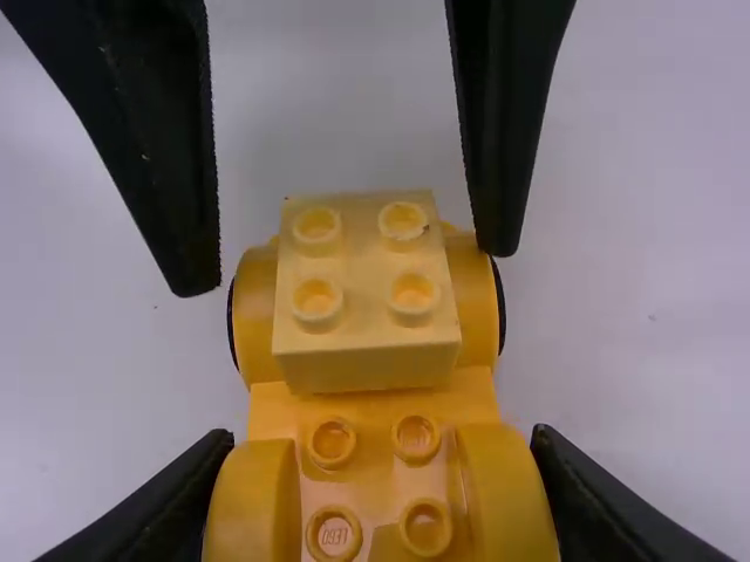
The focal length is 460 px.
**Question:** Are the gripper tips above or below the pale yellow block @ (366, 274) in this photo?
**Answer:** below

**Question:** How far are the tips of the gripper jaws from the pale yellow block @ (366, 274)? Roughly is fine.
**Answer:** about 0.04 m

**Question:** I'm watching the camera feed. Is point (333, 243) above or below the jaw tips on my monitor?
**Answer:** above

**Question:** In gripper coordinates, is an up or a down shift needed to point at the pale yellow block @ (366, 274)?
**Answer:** up

